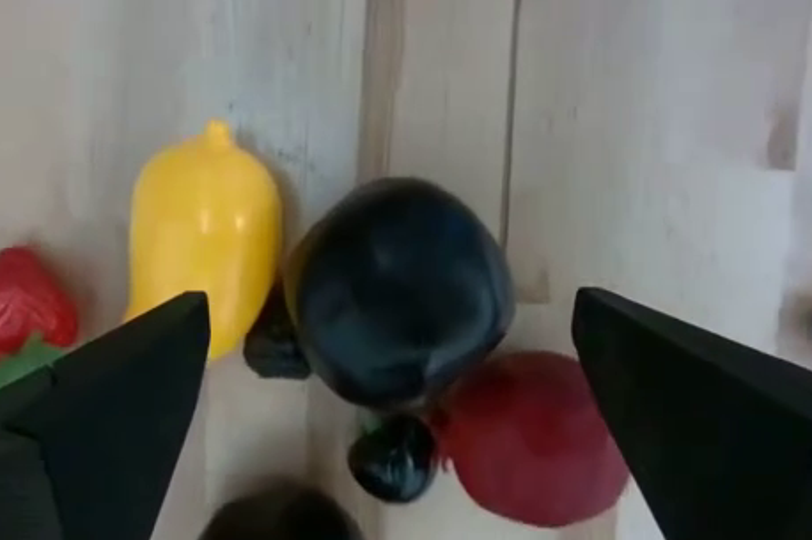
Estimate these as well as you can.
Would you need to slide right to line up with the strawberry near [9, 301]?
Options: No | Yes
No
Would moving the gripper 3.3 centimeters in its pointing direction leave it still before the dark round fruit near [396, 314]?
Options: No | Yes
No
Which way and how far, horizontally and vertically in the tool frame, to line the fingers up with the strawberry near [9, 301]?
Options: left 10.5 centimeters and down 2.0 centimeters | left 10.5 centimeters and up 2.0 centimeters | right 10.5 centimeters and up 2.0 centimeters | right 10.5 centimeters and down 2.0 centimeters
left 10.5 centimeters and down 2.0 centimeters
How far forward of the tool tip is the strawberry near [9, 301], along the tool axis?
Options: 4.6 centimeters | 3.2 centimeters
4.6 centimeters
